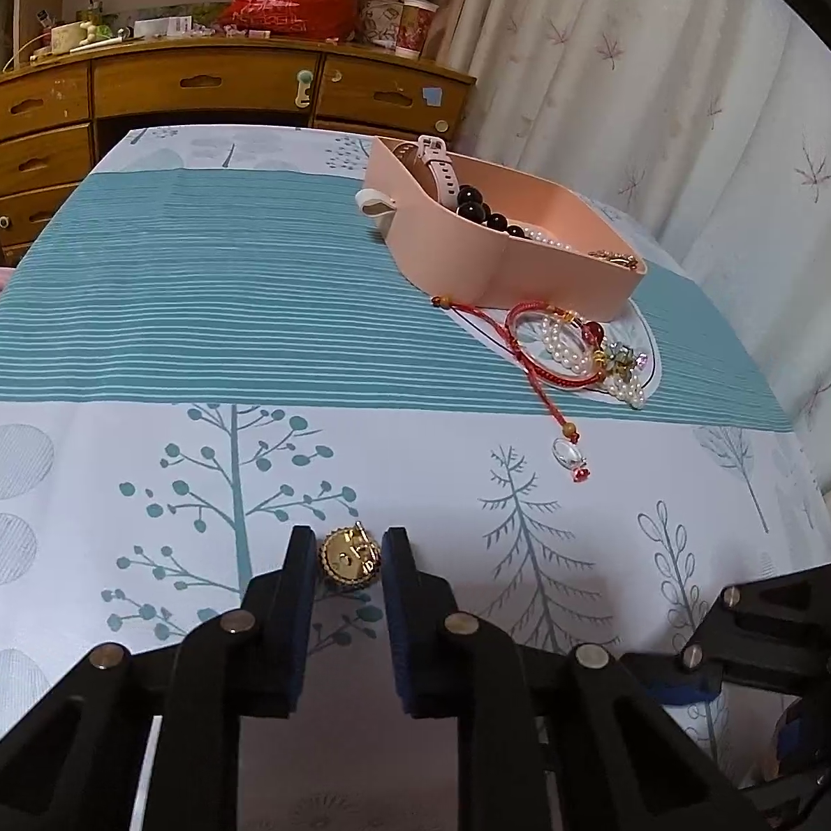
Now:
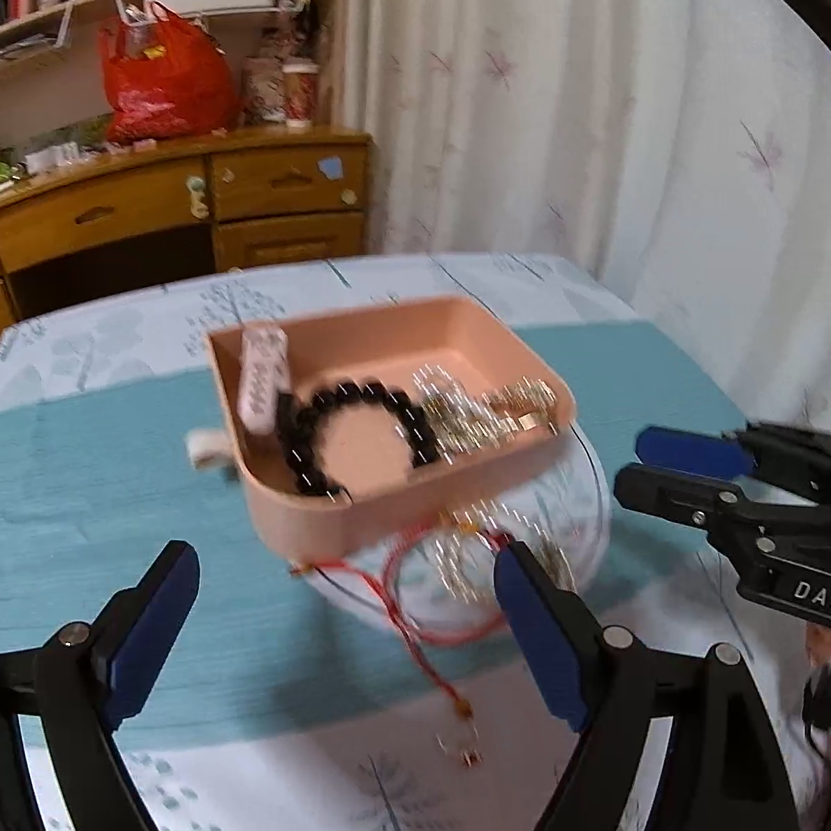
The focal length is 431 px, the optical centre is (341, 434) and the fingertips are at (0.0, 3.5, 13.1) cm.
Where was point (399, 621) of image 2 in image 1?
[520, 355]
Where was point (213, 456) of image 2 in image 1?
[379, 205]
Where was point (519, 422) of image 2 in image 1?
[610, 261]
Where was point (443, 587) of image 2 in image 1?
[547, 350]
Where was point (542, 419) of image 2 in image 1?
[626, 264]
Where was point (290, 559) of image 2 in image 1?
[430, 293]
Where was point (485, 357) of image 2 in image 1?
[574, 234]
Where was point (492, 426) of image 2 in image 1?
[592, 257]
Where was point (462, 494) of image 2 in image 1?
[562, 296]
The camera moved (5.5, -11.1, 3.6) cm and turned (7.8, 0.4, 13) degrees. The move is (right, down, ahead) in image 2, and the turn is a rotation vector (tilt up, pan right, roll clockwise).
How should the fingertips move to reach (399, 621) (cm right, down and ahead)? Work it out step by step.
Match in image 1: (520, 355)
Lens distortion: too large to triangulate
Estimated depth ≈ 17.2 cm
Right of the camera ≈ 2.5 cm
Down from the camera ≈ 8.0 cm
Offset = (right, down, depth) − fingertips = (2.5, 8.0, 17.2) − (0.0, 3.5, 13.1) = (2.5, 4.5, 4.1) cm
Between the fingers? no
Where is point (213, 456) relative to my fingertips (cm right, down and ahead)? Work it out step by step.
Match in image 1: (379, 205)
Lens distortion: too large to triangulate
Estimated depth ≈ 19.9 cm
Right of the camera ≈ -6.1 cm
Down from the camera ≈ 1.1 cm
Offset = (right, down, depth) − fingertips = (-6.1, 1.1, 19.9) − (0.0, 3.5, 13.1) = (-6.1, -2.4, 6.8) cm
Between the fingers? no
